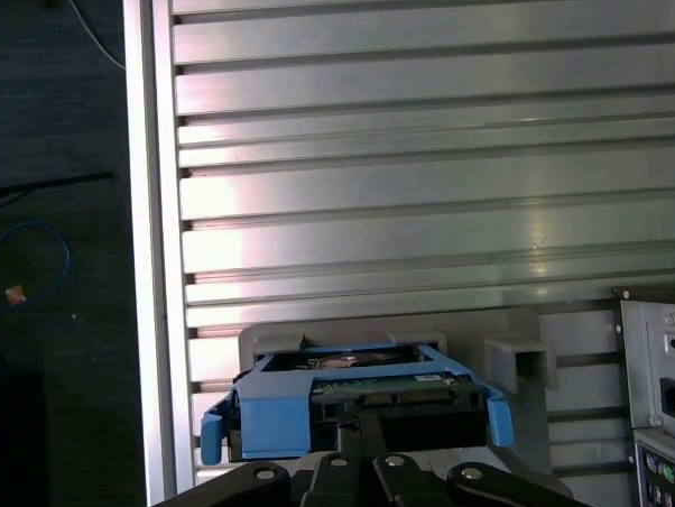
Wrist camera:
<question>Check whether the disk at x=354, y=386 lies at a greater depth than pixel x=555, y=430.</question>
<answer>No</answer>
<question>Tell me how far into the scene pixel x=82, y=312 sits, measured from the camera. (Unit: mm) Roughly is fine.</question>
<answer>The depth is 1128mm.</answer>
<question>In terms of distance from the camera, by what margin does pixel x=51, y=416 exceed pixel x=173, y=224 in mm? Roughly is fine.</question>
<answer>Depth difference is 783mm.</answer>
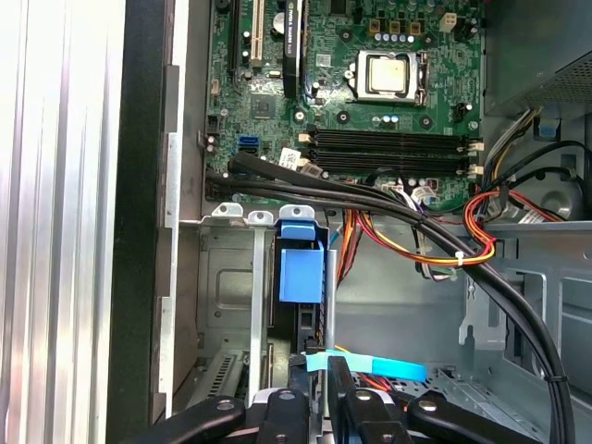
<question>Check whether pixel x=121, y=363 lies at a greater depth than pixel x=489, y=130.</question>
<answer>No</answer>
<question>Tell me how far into the scene pixel x=582, y=245 sits, measured from the camera. (Unit: mm) Roughly is fine.</question>
<answer>The depth is 214mm.</answer>
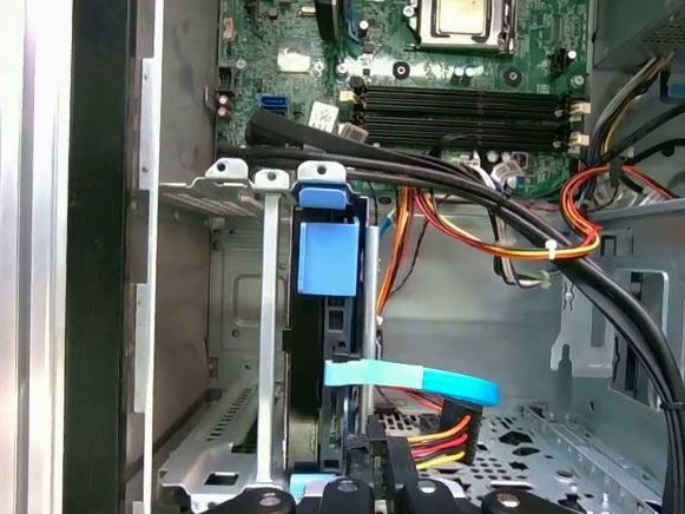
<question>Check whether the disk at x=328, y=265 lies at a greater depth than pixel x=423, y=67.</question>
<answer>No</answer>
<question>Tell me how far into the scene pixel x=201, y=364 sits, measured from the camera. (Unit: mm) Roughly is fine.</question>
<answer>The depth is 294mm.</answer>
